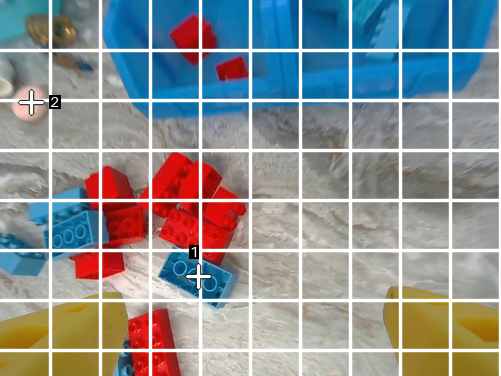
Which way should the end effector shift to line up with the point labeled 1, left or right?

Left.

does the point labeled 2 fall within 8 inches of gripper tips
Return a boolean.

False

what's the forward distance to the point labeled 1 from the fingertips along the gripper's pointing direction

5.8 inches.

